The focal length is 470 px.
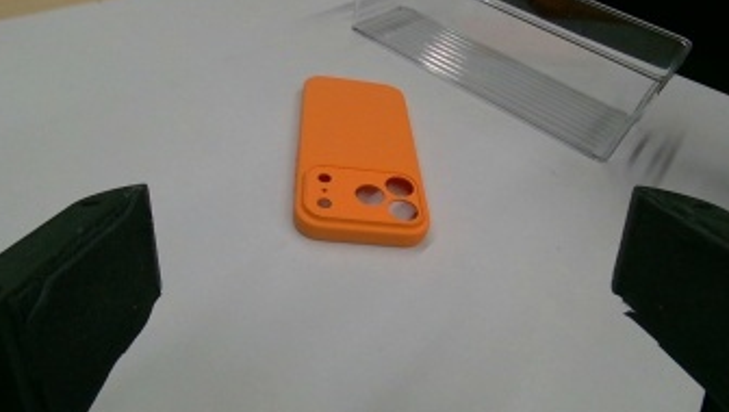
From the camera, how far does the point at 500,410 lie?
0.666 feet

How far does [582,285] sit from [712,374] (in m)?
0.211

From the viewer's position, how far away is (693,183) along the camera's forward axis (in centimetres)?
36.2

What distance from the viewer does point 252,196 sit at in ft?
0.871

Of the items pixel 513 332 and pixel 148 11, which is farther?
pixel 148 11

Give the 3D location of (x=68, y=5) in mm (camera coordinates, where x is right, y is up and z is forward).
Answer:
(-265, 179, 411)

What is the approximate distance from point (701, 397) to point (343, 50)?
1.121 ft

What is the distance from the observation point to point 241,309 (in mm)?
214

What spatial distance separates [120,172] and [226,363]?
0.132m

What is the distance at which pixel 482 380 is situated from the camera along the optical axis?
0.212 m

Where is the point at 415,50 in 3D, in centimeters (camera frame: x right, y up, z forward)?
(4.6, 14.2, 42.9)

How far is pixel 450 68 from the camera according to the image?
1.372 ft

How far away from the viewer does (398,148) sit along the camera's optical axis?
0.995ft

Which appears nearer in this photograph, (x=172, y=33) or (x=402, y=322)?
(x=402, y=322)

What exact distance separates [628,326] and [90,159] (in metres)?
0.308

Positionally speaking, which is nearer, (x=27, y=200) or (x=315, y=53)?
(x=27, y=200)

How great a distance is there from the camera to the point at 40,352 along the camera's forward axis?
0.058m
